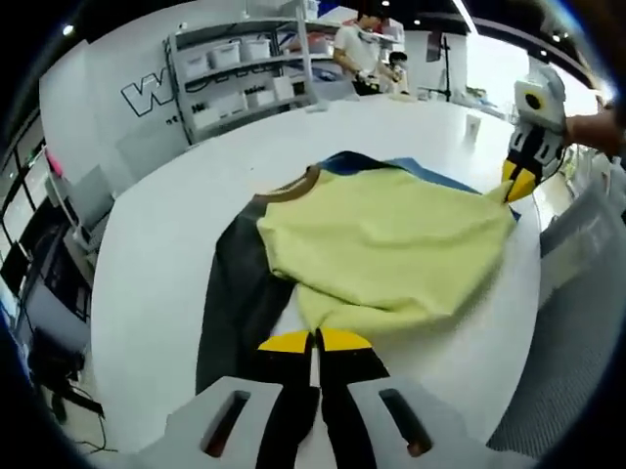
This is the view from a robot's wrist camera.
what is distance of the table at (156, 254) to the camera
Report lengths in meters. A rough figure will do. 0.28 m.
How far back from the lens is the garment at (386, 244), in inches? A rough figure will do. 9 in.
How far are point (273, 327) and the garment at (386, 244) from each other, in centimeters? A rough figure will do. 15 cm.
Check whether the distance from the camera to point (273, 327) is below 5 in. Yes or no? No.
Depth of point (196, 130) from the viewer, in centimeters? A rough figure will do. 156 cm.
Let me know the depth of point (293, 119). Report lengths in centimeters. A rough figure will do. 82 cm.
